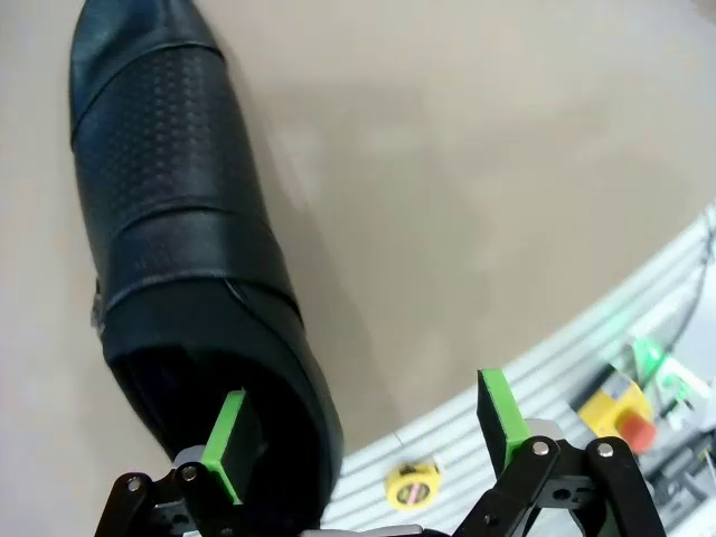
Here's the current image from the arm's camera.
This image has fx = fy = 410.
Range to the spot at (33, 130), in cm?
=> About 16.1 cm.
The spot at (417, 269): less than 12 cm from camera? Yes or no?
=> No
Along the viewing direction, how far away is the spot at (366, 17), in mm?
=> About 175 mm.
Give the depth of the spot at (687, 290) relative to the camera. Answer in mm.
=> Close to 416 mm.
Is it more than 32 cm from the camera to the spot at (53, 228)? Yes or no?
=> No
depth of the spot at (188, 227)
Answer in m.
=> It's about 0.118 m away.
